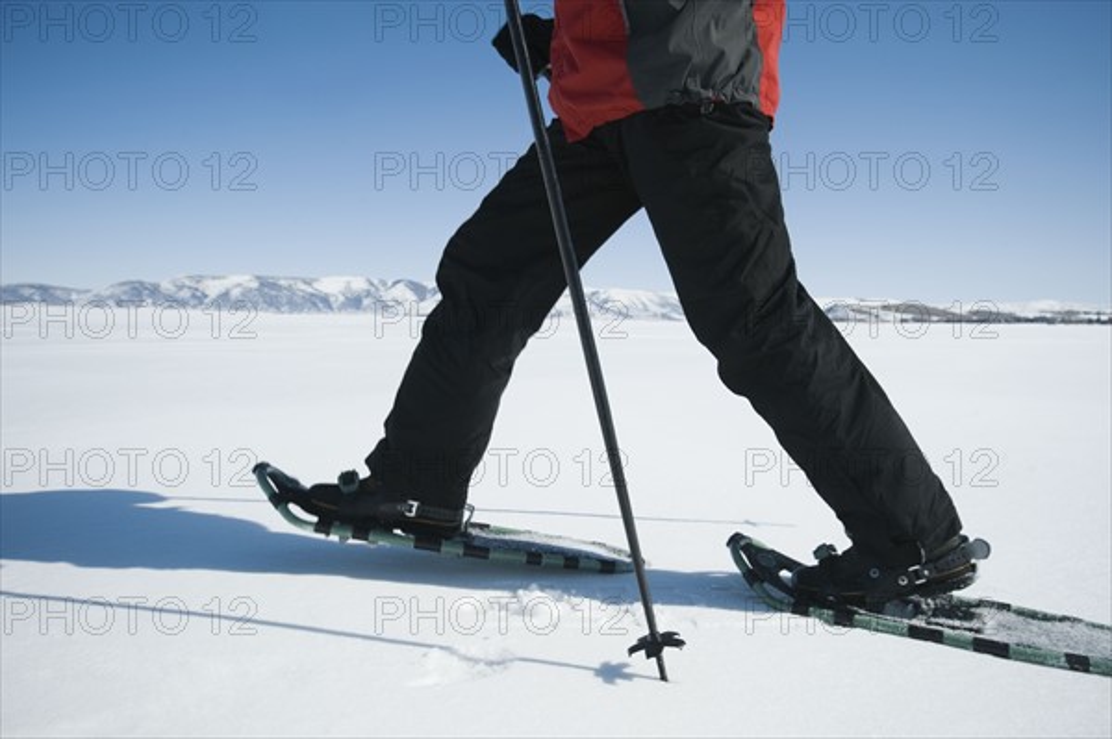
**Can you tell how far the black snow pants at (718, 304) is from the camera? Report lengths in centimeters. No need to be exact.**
114 centimeters from the camera.

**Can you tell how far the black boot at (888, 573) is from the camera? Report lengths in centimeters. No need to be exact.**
118 centimeters from the camera.

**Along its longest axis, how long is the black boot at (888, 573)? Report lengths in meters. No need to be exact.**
It's 0.30 meters long.

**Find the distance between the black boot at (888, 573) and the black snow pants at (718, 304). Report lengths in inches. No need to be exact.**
The distance is about 19 inches.

